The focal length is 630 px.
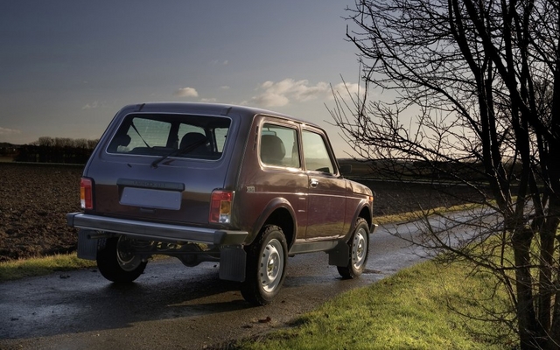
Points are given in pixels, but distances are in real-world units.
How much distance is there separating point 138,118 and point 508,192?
13.7 ft

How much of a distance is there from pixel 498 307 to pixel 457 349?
9.67 feet

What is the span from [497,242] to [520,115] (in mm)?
1126

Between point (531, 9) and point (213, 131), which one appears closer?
point (531, 9)

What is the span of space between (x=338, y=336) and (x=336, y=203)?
3.05 meters

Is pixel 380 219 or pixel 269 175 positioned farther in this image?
pixel 380 219

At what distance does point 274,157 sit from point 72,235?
774 cm

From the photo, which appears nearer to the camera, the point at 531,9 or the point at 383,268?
the point at 531,9

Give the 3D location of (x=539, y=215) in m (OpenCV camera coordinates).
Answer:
(2.05, 0.32, 4.98)

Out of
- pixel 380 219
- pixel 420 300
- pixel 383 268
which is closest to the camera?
pixel 420 300

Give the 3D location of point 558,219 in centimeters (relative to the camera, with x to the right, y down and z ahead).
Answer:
(234, 37, 529)

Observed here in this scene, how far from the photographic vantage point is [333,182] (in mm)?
8656

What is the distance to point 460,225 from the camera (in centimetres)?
507

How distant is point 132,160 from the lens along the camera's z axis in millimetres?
6922

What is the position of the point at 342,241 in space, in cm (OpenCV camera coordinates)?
(90, 95, 908)

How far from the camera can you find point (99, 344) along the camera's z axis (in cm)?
539

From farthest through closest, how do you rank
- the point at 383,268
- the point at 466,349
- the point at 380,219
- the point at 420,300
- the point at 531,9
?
the point at 380,219
the point at 383,268
the point at 420,300
the point at 466,349
the point at 531,9

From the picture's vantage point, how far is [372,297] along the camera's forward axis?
303 inches

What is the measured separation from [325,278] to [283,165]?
2.44 m

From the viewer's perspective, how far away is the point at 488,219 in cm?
527

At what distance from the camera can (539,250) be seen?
527 cm

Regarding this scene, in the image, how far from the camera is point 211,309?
6801 millimetres

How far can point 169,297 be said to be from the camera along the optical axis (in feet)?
23.7
